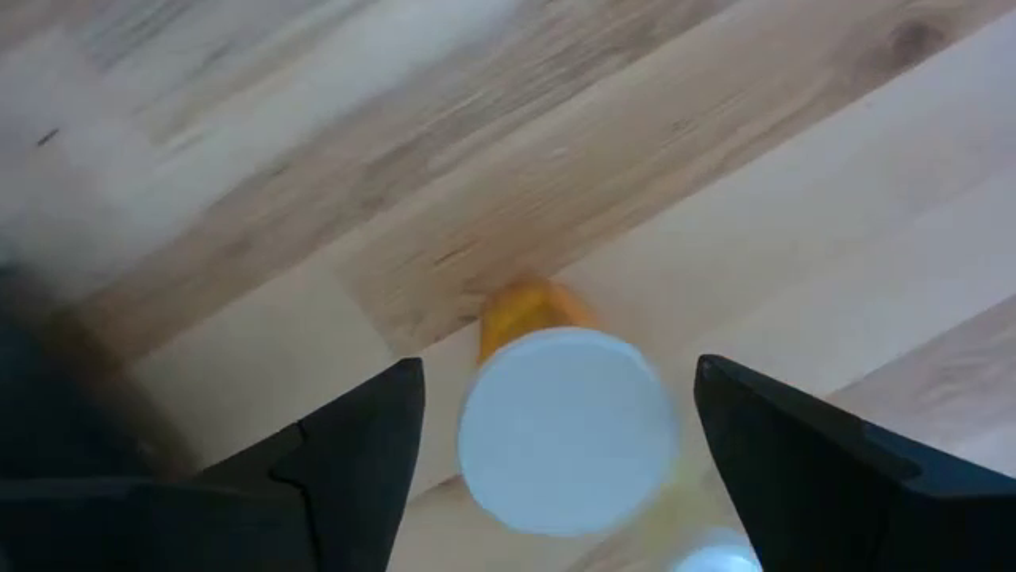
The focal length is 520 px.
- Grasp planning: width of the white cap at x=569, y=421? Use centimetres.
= 4.4
